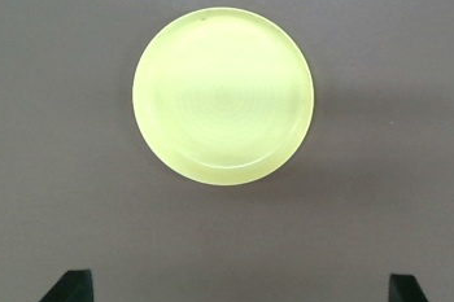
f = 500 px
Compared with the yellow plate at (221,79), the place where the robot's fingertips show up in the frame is lower.
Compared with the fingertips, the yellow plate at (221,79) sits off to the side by 4.5 centimeters left.
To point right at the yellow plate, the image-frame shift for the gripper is up.
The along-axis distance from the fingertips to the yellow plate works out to 36.9 centimeters.
